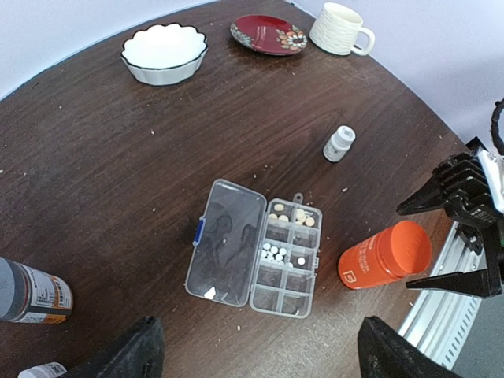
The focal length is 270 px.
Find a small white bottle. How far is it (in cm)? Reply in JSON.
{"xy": [340, 142], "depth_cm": 33.1}
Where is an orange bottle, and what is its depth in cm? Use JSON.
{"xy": [398, 252], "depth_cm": 20.5}
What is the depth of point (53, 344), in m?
0.199
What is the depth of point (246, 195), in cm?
30.3
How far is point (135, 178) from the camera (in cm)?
30.1
